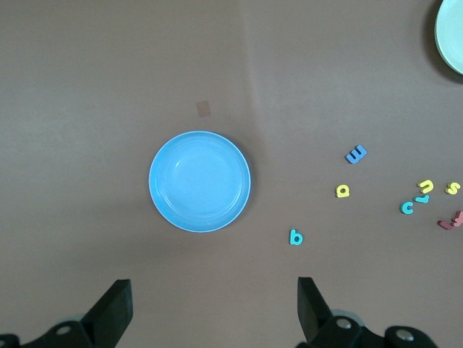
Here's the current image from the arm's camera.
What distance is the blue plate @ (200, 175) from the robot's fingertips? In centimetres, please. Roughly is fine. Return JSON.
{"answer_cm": 40}
